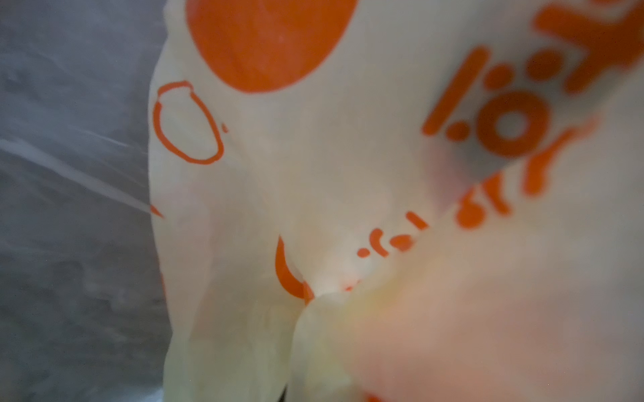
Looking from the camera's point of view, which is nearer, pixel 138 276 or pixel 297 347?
pixel 297 347

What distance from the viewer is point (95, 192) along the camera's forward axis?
96 mm

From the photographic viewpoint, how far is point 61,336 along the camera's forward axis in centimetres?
8.9

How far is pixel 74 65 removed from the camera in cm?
9.4

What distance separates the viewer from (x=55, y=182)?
90 mm

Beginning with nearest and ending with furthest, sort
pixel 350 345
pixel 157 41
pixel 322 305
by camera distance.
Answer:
pixel 350 345, pixel 322 305, pixel 157 41

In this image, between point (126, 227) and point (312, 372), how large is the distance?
9.8cm

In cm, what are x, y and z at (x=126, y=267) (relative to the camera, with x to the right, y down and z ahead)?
(-8.6, 2.8, 10.0)

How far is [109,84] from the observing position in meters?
0.10

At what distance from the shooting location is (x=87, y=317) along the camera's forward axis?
3.64 inches

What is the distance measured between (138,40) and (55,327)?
0.393 ft

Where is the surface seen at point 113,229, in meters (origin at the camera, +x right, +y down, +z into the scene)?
(-0.090, 0.013, 0.098)

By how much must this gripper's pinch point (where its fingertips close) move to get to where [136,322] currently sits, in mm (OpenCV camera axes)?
(-82, 1, 5)

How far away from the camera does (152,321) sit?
0.340ft

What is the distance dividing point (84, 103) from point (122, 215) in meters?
0.05

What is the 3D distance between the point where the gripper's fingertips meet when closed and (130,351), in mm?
85

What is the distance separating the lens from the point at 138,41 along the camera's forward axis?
10.6cm

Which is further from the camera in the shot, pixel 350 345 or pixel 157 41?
pixel 157 41

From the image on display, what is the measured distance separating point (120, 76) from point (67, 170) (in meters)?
0.04

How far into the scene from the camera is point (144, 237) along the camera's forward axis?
0.339 ft

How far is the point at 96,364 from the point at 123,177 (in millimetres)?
74

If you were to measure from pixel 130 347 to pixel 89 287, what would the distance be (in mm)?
30

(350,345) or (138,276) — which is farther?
(138,276)

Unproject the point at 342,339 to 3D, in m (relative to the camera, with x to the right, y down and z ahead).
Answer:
(0.006, 0.038, 0.064)

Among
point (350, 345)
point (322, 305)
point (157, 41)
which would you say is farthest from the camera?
point (157, 41)
